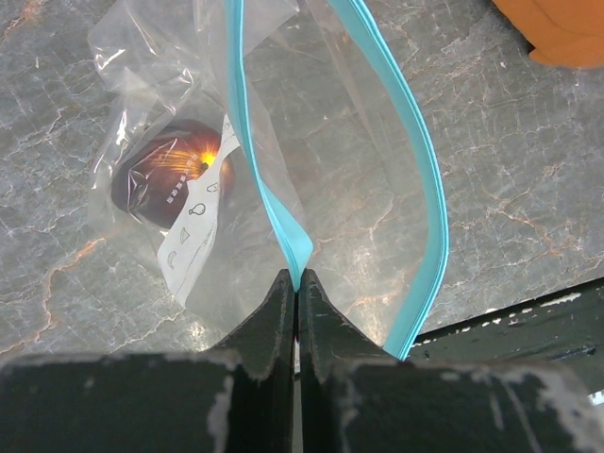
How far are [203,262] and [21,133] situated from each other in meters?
0.166

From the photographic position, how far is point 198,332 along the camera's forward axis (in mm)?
345

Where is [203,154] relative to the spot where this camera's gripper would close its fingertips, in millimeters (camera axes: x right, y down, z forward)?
(-74, -75, 165)

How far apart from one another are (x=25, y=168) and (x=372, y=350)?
12.75 inches

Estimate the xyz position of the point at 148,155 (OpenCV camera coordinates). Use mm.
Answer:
(-116, -54, 308)

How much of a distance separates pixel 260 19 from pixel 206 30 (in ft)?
0.144

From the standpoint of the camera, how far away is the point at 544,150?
37.9 centimetres

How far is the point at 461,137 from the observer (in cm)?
36.3

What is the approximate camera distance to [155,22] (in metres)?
0.308

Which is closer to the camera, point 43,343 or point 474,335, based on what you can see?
point 43,343

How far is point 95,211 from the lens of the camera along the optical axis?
31.8 centimetres

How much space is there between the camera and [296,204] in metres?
0.339

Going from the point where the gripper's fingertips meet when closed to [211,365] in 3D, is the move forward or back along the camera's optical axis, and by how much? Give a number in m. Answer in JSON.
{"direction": "back", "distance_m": 0.115}

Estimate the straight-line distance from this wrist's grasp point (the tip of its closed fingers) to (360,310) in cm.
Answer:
23.2

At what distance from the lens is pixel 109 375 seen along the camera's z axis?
0.033 meters

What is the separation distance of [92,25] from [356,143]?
221 millimetres

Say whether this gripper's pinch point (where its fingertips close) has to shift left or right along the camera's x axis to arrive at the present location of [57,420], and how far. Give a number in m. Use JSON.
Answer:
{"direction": "left", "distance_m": 0.017}

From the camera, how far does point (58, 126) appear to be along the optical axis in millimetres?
305

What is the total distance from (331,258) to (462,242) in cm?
12.5

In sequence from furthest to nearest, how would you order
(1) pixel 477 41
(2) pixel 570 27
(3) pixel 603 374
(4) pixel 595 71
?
(3) pixel 603 374, (4) pixel 595 71, (1) pixel 477 41, (2) pixel 570 27

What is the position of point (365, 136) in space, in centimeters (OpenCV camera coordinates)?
(5.4, -7.7, 34.8)

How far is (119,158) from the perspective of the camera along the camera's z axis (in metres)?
0.315

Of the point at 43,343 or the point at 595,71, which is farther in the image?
the point at 595,71

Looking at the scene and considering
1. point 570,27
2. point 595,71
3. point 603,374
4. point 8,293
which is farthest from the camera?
point 603,374

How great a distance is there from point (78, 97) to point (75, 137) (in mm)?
30

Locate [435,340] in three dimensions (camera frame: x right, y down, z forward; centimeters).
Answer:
(12.7, 10.8, 38.5)

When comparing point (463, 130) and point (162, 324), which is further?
point (463, 130)
